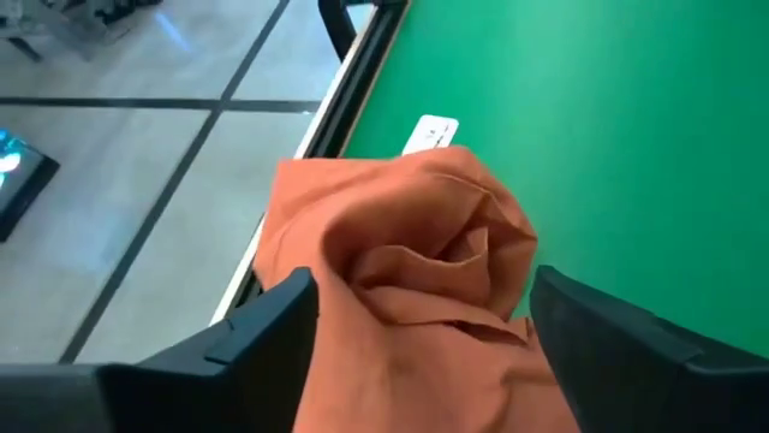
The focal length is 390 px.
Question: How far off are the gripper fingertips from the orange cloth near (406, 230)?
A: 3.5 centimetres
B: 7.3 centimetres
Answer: B

